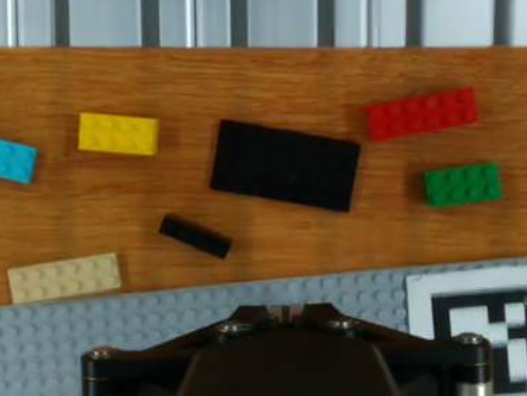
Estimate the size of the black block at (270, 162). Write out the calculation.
Real size: about 6.3 cm
Opposite edges: (216, 153), (354, 177)
Size in pixels = sqrt((354 - 216)^2 + (177 - 153)^2) = 140 px
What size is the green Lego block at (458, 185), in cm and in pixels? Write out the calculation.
Real size: about 3.3 cm
Opposite edges: (426, 190), (500, 179)
Size in pixels = sqrt((500 - 426)^2 + (190 - 179)^2) = 75 px
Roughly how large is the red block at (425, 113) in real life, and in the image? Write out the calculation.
Real size: about 4.7 cm
Opposite edges: (368, 123), (474, 105)
Size in pixels = sqrt((474 - 368)^2 + (123 - 105)^2) = 108 px
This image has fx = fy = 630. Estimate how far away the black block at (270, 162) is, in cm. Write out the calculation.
Distance = focal length * real size / size in pixels = 630 * 6.3 / 140 = 28.4 cm
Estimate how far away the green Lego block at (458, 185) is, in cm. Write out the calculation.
Distance = focal length * real size / size in pixels = 630 * 3.3 / 75 = 27.7 cm
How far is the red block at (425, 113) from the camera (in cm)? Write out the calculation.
Distance = focal length * real size / size in pixels = 630 * 4.7 / 108 = 27.4 cm
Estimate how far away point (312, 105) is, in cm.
28.7
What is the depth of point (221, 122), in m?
0.282
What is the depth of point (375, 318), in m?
0.291
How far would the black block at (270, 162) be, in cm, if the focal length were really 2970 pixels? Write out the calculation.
Distance = focal length * real size / size in pixels = 2970 * 6.3 / 140 = 133.7 cm
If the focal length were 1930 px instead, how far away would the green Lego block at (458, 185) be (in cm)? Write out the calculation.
Distance = focal length * real size / size in pixels = 1930 * 3.3 / 75 = 84.9 cm
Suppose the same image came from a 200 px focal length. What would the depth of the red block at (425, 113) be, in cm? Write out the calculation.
Distance = focal length * real size / size in pixels = 200 * 4.7 / 108 = 8.7 cm
